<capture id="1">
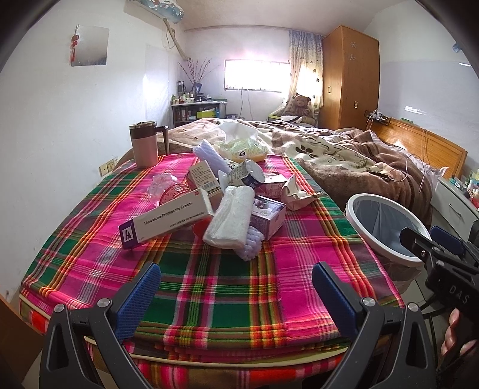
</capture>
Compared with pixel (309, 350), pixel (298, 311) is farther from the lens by 0.036 metres.
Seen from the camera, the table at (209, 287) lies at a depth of 0.187 metres.
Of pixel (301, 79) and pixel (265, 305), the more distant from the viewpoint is pixel (301, 79).
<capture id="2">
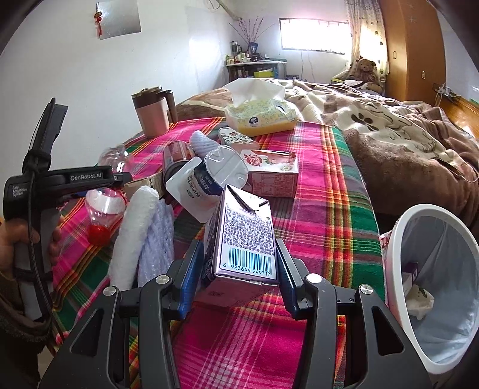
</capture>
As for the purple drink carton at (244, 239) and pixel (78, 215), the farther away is pixel (78, 215).
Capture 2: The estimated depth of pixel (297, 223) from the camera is 0.182 metres.
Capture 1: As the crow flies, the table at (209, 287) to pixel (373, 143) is 1.556 metres.
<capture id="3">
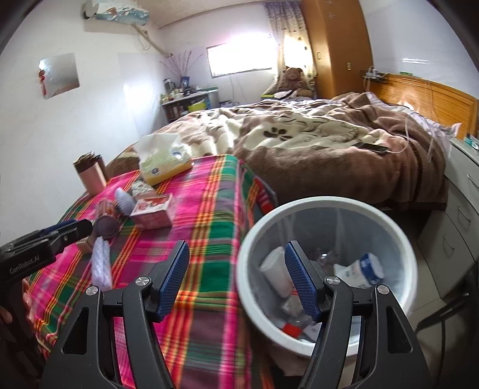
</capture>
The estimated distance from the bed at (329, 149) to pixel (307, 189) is 0.188 metres.
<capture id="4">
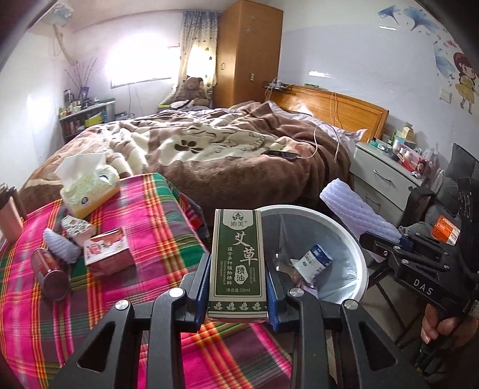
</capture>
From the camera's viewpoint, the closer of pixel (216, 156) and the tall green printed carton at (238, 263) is the tall green printed carton at (238, 263).
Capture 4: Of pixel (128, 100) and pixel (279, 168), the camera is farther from pixel (128, 100).
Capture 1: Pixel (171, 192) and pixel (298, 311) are 0.225 metres apart.
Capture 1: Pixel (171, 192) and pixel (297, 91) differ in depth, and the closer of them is pixel (171, 192).
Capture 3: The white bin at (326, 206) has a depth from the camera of 0.279 metres.
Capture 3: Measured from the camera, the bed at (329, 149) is 0.574 metres away.
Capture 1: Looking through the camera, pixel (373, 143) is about 1.095 metres away.
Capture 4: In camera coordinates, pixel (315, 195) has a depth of 0.789 metres.
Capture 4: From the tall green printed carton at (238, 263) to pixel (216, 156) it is 0.685 metres.
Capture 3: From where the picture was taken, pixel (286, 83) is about 2.095 metres away.
